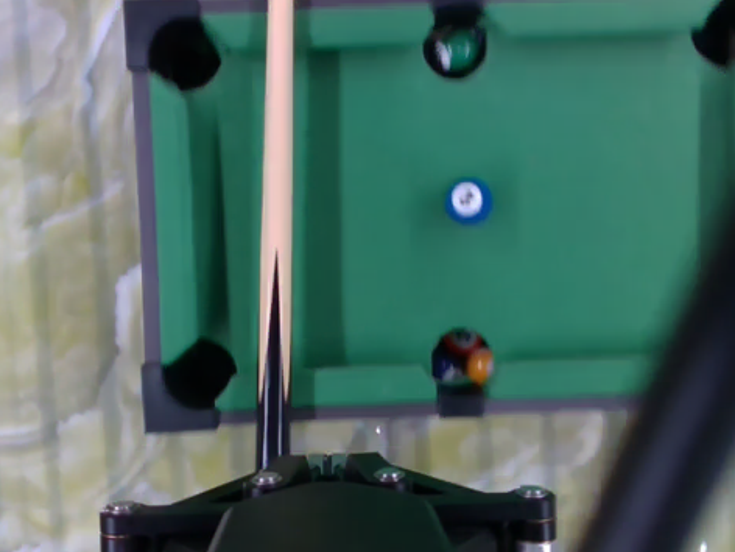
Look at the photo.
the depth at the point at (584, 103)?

Around 0.38 m.

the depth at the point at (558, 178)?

Around 0.38 m.

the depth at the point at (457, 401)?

Around 0.37 m.

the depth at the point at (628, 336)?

Around 0.39 m.

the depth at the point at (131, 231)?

Around 0.43 m.

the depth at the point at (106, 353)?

Around 0.44 m.

